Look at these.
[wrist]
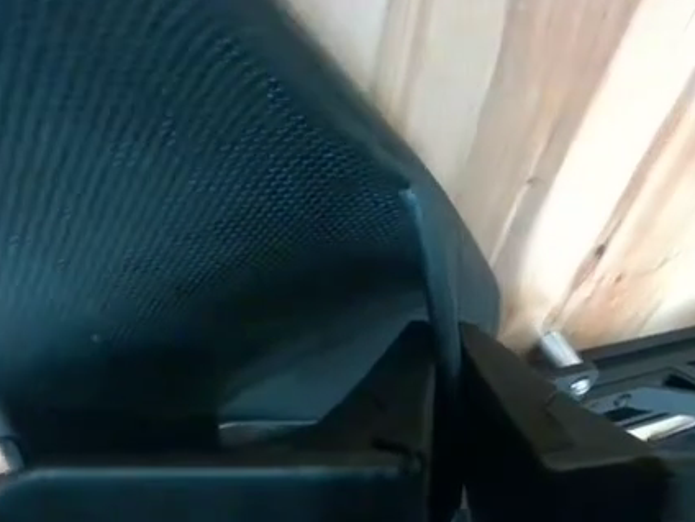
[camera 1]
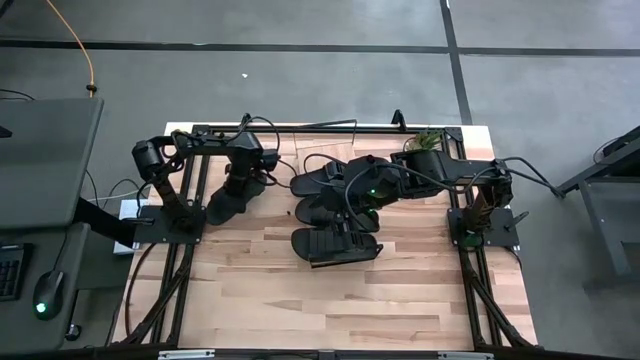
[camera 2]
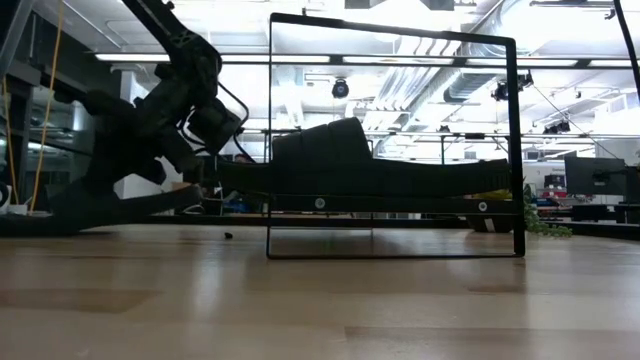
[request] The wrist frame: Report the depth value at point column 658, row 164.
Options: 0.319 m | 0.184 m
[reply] 0.184 m
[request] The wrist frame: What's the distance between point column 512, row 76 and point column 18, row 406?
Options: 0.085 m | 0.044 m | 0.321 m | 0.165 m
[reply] 0.165 m
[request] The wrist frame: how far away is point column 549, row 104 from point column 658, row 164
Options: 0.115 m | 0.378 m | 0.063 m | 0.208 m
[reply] 0.063 m
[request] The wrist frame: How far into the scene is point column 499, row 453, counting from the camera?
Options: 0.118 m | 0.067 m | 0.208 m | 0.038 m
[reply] 0.067 m
